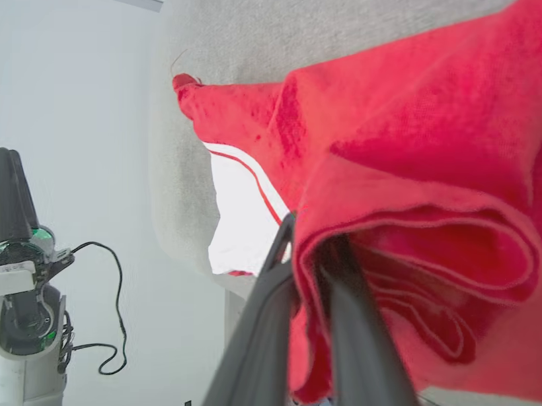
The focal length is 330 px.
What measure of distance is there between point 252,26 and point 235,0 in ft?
0.184

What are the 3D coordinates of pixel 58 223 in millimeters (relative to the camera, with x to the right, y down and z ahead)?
(-533, 51, 869)

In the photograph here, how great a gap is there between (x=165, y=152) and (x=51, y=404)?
13.78 inches

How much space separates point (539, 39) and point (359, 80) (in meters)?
0.093

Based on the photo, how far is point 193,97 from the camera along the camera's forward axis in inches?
10.63

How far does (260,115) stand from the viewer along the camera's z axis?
23.0 centimetres

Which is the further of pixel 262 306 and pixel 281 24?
pixel 281 24

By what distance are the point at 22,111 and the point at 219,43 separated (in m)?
0.705

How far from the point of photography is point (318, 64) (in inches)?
7.92

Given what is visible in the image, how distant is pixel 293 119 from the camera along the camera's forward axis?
211mm

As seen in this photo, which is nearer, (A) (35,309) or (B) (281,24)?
(B) (281,24)

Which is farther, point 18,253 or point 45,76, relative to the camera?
point 45,76

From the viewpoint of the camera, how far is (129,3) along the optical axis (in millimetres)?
898

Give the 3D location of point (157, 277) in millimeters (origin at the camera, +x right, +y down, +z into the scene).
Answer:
(-334, 221, 1005)

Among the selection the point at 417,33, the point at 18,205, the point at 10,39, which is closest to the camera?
the point at 417,33

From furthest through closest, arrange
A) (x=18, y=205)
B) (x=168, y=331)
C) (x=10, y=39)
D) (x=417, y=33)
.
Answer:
(x=168, y=331)
(x=10, y=39)
(x=18, y=205)
(x=417, y=33)

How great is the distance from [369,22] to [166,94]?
421 mm

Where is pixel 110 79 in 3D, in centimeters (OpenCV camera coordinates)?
(-42.1, -32.6, 89.5)

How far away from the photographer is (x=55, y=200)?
0.864m

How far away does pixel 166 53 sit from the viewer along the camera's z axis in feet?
1.822

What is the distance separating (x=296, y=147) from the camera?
0.211 m

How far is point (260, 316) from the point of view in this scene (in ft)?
0.228

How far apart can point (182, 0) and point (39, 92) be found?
536 mm
